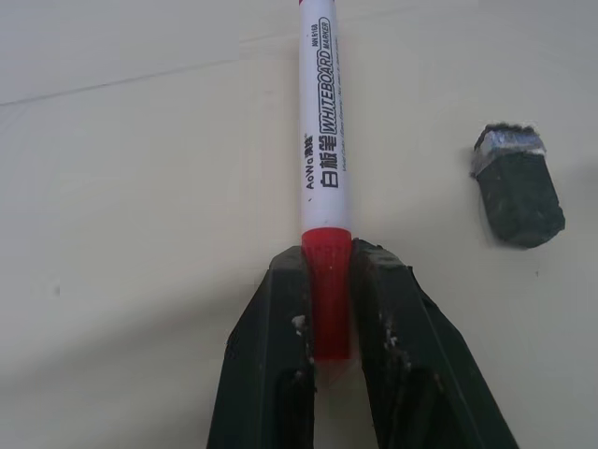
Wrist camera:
Question: How far does the camera sit from the small black cap located at (519, 185)? (in millimetres) Tell me briefly.
Answer: The small black cap located at (519, 185) is at a depth of 106 mm.

Question: Could you tell me how long the small black cap located at (519, 185) is in the real world? (in millimetres) Tell me briefly.
Answer: At its longest, the small black cap located at (519, 185) measures roughly 39 mm.

